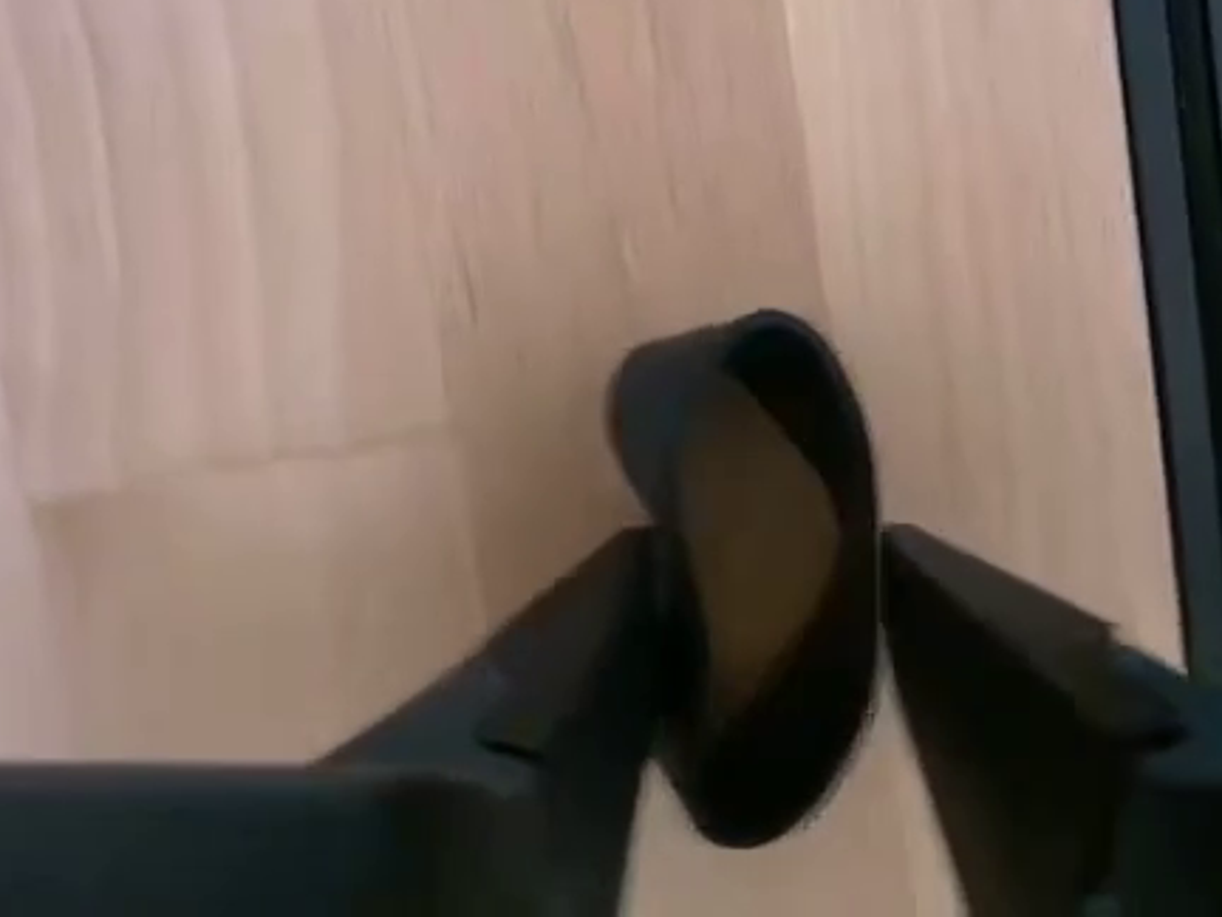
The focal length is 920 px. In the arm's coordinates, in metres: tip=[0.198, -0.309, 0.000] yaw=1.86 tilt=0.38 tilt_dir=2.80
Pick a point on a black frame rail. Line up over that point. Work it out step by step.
Black frame rail: pixel (1206, 295)
Where the gripper would land: (759, 576)
Gap right in the picture ≈ 0.062 m
Gap up in the picture ≈ 0.034 m
Picture right, in the arm's axes = (cos(yaw), sin(yaw)) = (cos(1.86), sin(1.86)) = (-0.285, 0.958)
Picture up, in the arm's axes = (-sin(yaw), cos(yaw)) = (-0.958, -0.285)
Move = gap right · picture right + gap up · picture up = 0.062 · (-0.285, 0.958) + 0.034 · (-0.958, -0.285) = (-0.050, 0.050) m
New position = tip + move = (0.198, -0.309) + (-0.050, 0.050) = (0.148, -0.259) m
Length of the move = √((-0.050)² + 0.050²) = 0.071 m
Lined up before moving (within 0.02 m)? 0.071 ≥ 0.02, so no
